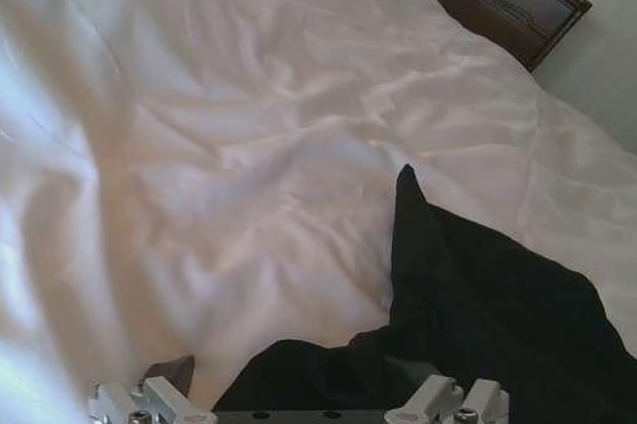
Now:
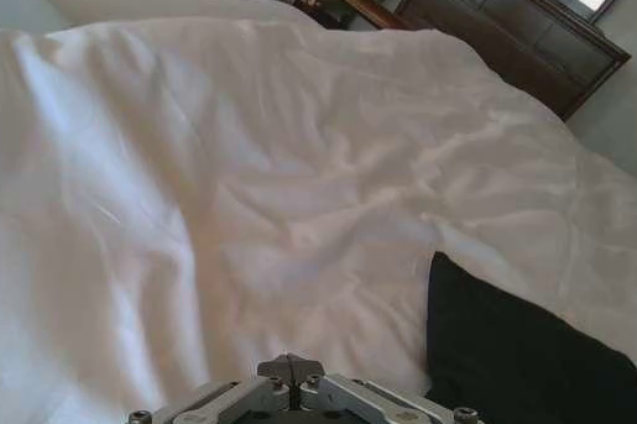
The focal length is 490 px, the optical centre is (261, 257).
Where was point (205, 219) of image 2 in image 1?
[119, 140]
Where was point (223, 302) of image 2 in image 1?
[134, 222]
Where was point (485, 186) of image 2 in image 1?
[441, 120]
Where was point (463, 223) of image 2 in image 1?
[416, 153]
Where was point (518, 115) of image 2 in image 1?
[479, 58]
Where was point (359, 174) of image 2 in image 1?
[301, 101]
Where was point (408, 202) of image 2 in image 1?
[355, 128]
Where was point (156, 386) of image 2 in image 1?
[35, 306]
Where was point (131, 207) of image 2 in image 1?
[22, 120]
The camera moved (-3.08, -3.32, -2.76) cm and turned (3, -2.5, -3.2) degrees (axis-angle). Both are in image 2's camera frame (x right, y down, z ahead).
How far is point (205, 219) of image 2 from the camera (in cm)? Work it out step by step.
Match in image 1: (119, 140)
Lens distortion: small
Without the rotation = (119, 140) rotated by (-3, 2.5, 3.2) degrees = (149, 161)
Shift in y = 161 - 219 = -58 px
Pixels from centre = 161 - 257 = -96 px
Depth = (focal length × move down - pixels from centre × move ahead) / shift = (490 × (-3.32) - (-96) × (-2.76)) / (-58) = (-1626.8 - 264.96) / (-58) = -1891.76 / (-58) = 32.6 cm
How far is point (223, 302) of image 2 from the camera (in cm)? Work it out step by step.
Match in image 1: (134, 222)
Lens distortion: small
Without the rotation = (134, 222) rotated by (-3, 2.5, 3.2) degrees = (158, 242)
Shift in x = 158 - 223 = -65 px
Pixels from centre = 158 - 261 = -103 px
Depth = (focal length × move right - pixels from centre × move ahead) / shift = (490 × (-3.08) - (-103) × (-2.76)) / (-65) = (-1509.2 - 284.28) / (-65) = -1793.48 / (-65) = 27.6 cm
